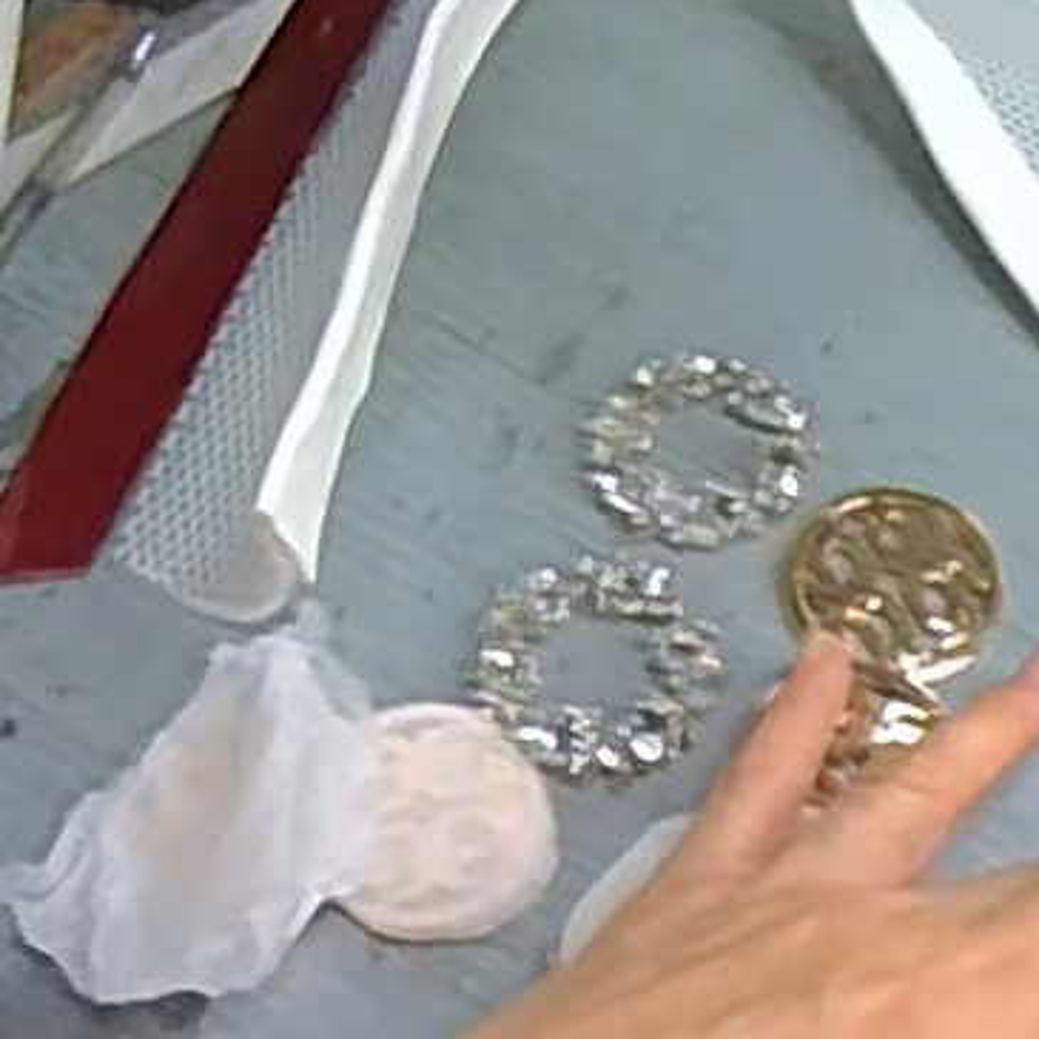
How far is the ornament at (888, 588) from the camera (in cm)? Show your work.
Edge pixels: (790, 536), (996, 622)
Physical size ≈ 4.8 cm
Size in pixels = √((996 − 790)² + (622 − 536)²) = 223 px
Focal length ≈ 1880 px
Depth = focal length × physical size / size in pixels = 1880 × 4.8 / 223 = 40.5 cm
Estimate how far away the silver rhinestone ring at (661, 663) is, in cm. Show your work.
Edge pixels: (464, 670), (726, 668)
Physical size ≈ 5.5 cm
Size in pixels = √((726 − 464)² + (670 − 668)²) = 262 px
Depth = focal length × physical size / size in pixels = 1880 × 5.5 / 262 = 39.5 cm
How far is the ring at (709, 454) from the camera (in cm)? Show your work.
Edge pixels: (574, 452), (813, 452)
Physical size ≈ 5.4 cm
Size in pixels = 813 − 574 = 239 px
Depth = focal length × physical size / size in pixels = 1880 × 5.4 / 239 = 42.5 cm
